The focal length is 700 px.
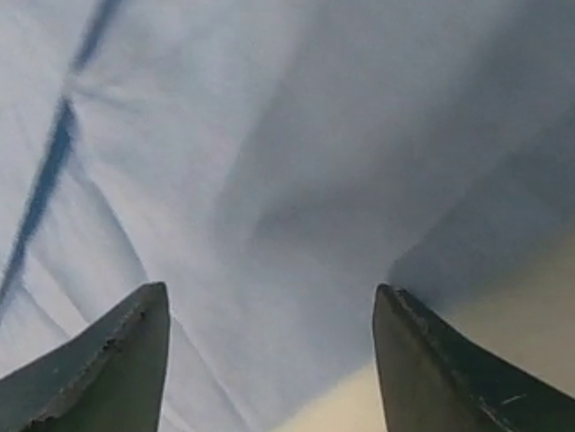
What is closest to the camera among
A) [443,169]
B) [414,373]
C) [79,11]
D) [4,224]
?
[414,373]

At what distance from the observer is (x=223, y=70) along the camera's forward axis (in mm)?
151

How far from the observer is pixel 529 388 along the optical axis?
90mm

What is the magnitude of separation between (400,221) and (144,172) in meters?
0.07

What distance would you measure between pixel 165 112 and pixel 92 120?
2.4 centimetres

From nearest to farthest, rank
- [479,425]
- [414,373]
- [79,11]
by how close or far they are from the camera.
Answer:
[479,425] → [414,373] → [79,11]

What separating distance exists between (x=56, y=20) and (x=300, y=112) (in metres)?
0.07

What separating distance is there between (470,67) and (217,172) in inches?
2.46

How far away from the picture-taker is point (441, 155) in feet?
0.44

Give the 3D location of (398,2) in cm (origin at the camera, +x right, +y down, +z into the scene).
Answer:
(2.0, -3.9, 12.8)

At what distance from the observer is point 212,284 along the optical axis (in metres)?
0.17

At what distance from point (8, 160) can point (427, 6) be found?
0.13m

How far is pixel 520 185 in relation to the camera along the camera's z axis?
0.13 metres

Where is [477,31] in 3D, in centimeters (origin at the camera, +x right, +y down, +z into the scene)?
(3.3, -3.2, 12.2)

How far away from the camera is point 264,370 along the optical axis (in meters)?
0.18

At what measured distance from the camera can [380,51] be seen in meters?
0.13

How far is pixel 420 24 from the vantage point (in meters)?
0.13

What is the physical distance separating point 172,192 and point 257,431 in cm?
6.7

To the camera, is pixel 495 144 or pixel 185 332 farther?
pixel 185 332

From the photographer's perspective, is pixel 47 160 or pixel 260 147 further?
pixel 47 160

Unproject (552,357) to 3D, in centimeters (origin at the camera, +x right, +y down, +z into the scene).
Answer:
(4.8, 2.6, 12.9)

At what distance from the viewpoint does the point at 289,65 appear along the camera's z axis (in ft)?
0.46

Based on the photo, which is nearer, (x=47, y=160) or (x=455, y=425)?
(x=455, y=425)
